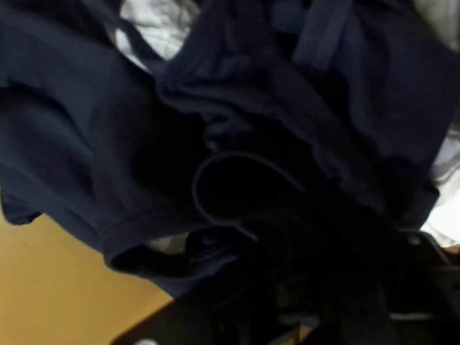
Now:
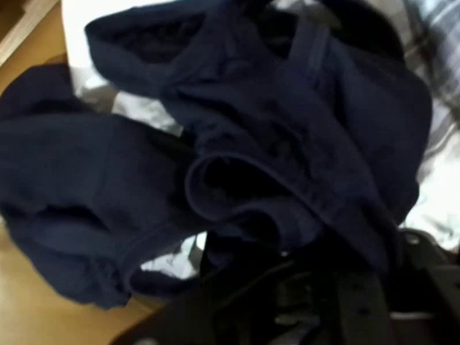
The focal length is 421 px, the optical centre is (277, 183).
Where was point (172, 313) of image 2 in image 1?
on the gripper
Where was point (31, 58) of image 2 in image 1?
out of view
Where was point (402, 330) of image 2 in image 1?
on the gripper
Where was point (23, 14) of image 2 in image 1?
out of view
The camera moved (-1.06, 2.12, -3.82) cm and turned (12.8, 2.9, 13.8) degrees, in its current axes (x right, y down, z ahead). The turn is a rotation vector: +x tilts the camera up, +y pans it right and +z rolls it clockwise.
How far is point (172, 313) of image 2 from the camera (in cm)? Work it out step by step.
Same point in image 1: it moves with the camera, so can't triangulate
Depth ≈ 9.5 cm
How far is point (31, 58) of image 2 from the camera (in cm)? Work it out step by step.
Same point in image 1: out of view, so can't triangulate
Depth ≈ 33.8 cm
